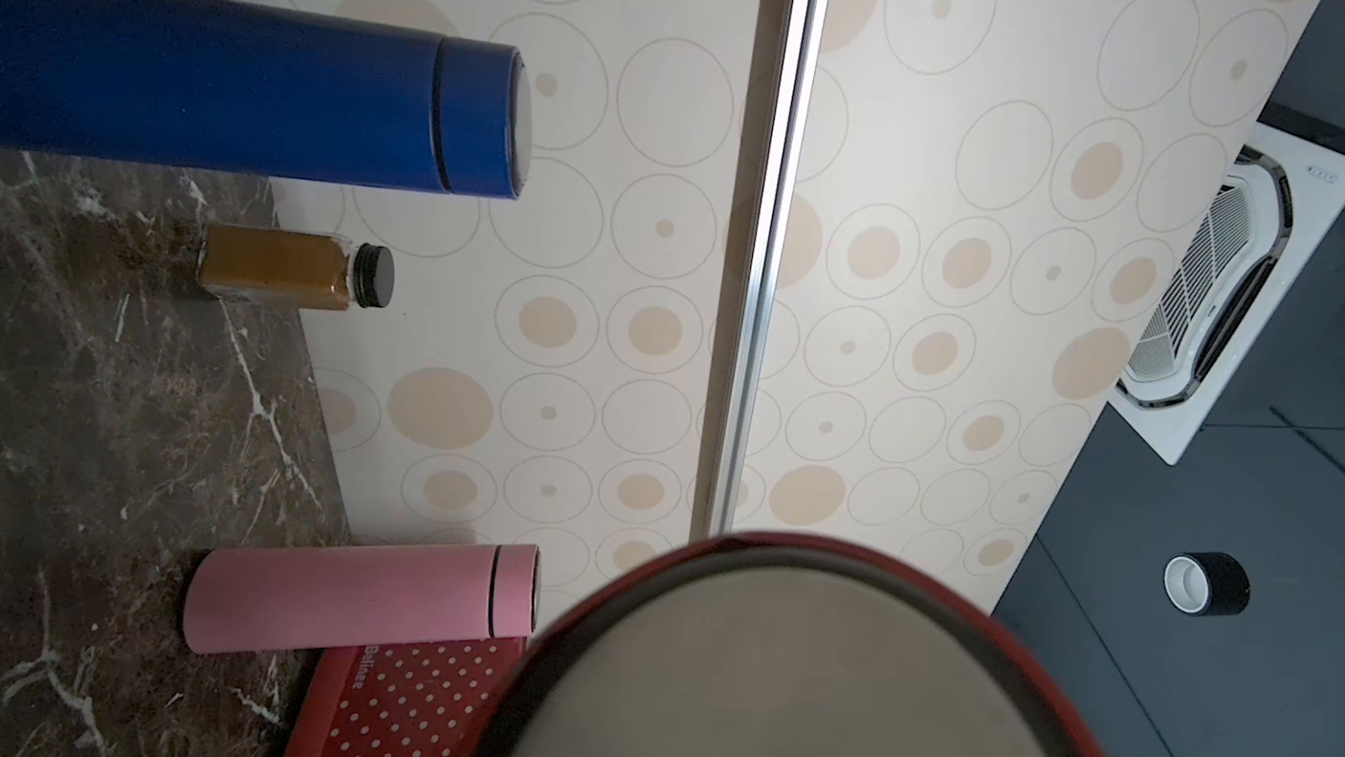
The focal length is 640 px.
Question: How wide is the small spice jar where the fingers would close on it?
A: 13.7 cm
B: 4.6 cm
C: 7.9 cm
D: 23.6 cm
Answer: B: 4.6 cm

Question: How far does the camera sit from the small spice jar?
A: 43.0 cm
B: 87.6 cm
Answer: A: 43.0 cm

